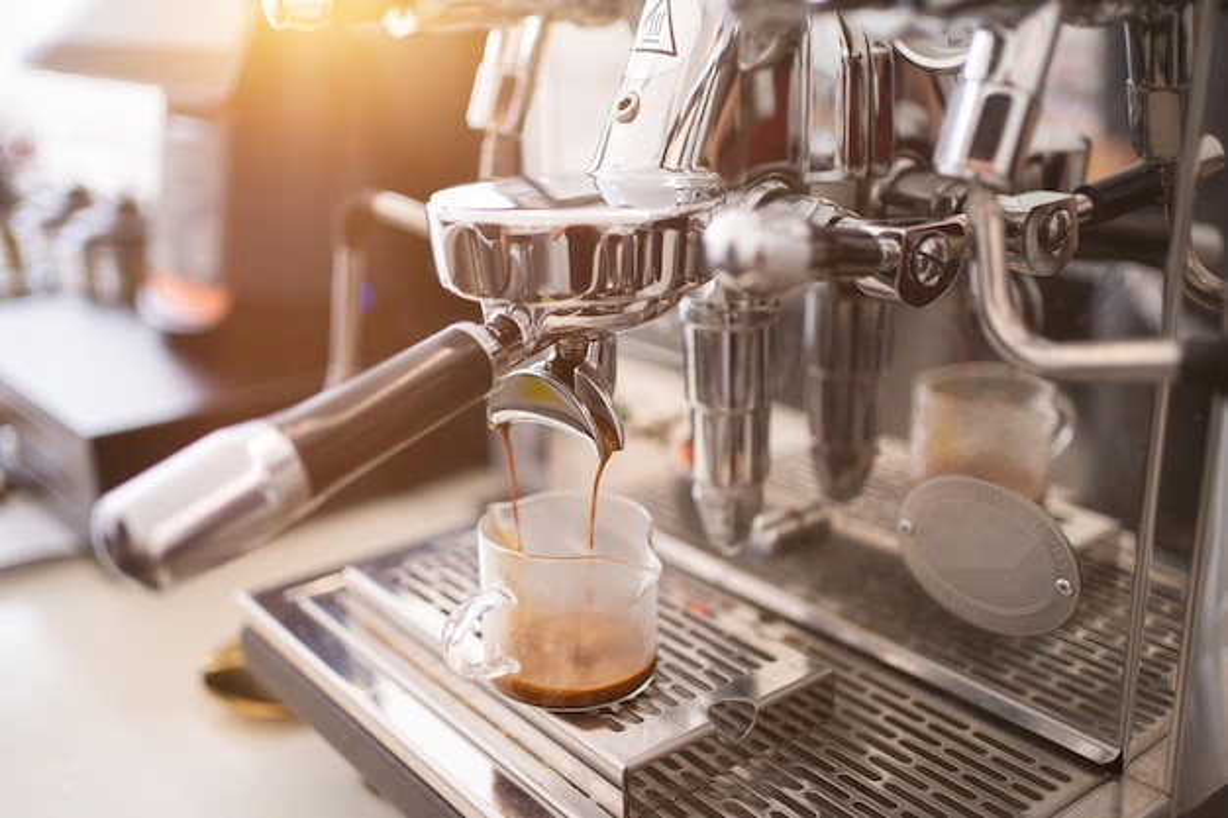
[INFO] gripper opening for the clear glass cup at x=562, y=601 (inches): 2.3
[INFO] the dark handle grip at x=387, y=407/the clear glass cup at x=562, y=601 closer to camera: dark handle grip
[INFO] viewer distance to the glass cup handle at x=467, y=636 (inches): 21.1
